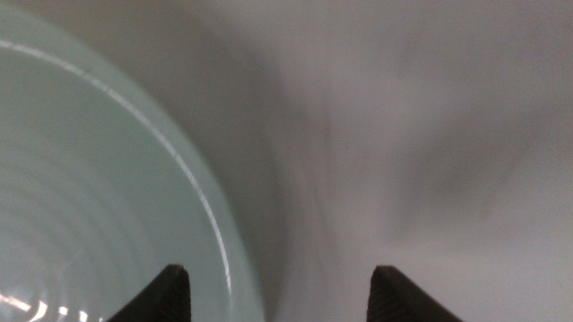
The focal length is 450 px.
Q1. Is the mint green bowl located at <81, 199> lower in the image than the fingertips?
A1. Nope.

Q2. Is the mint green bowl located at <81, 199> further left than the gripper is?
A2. yep

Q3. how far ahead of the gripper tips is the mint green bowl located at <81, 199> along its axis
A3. 3.6 cm more.

